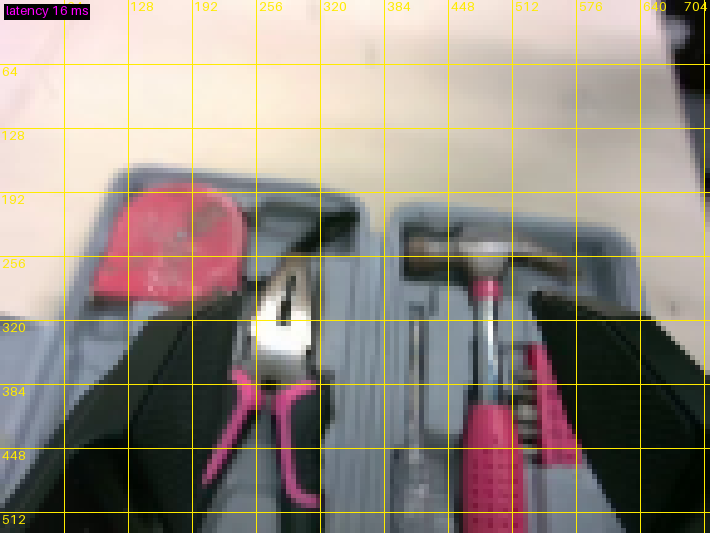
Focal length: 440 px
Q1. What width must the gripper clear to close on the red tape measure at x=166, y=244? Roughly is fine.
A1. 0.06 m.

